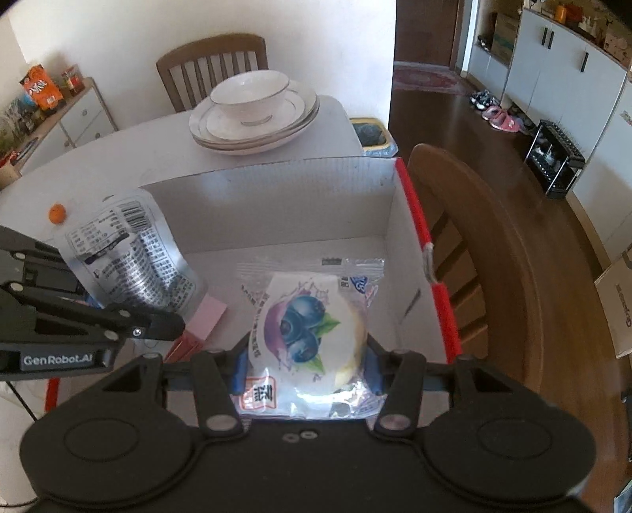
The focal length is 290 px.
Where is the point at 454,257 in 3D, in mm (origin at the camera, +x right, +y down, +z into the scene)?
(200, -16, 372)

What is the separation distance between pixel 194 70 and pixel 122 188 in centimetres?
84.6

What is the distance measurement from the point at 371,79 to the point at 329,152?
3.055ft

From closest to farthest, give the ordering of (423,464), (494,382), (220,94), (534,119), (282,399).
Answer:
(423,464)
(494,382)
(282,399)
(220,94)
(534,119)

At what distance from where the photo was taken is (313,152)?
1.307ft

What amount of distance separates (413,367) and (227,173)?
0.690 feet

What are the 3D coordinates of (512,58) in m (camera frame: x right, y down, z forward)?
(1.527, -1.581, 1.365)

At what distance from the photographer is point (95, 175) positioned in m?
0.448

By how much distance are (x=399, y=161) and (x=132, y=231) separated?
0.199 m

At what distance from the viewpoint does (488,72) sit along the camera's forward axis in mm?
1766

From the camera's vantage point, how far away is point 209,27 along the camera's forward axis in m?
0.786

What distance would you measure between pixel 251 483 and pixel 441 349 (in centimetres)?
14.2

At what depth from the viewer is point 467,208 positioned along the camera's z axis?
0.324 m

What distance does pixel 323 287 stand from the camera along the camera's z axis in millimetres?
128

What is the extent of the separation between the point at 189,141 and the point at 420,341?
476 mm

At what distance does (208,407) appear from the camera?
6.0 centimetres

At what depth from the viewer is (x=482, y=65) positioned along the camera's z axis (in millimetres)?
1791

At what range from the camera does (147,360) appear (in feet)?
0.264

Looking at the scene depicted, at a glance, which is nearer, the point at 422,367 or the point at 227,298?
the point at 422,367

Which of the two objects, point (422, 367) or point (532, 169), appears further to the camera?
point (532, 169)

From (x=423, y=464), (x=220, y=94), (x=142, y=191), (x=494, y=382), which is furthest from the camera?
(x=220, y=94)

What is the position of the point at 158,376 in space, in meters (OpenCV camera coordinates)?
(-0.044, 0.031, 0.074)
